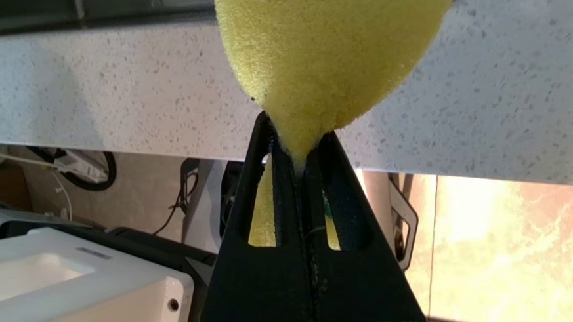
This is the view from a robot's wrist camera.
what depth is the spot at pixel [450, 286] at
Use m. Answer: Roughly 1.27 m.
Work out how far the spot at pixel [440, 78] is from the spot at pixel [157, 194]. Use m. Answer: Roughly 1.32 m.
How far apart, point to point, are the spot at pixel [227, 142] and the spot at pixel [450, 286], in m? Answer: Roughly 1.14 m.
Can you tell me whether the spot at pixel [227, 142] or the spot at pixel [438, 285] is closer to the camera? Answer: The spot at pixel [227, 142].
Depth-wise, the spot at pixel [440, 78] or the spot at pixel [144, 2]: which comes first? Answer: The spot at pixel [440, 78].
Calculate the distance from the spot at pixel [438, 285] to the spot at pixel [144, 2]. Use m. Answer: Roughly 1.21 m.
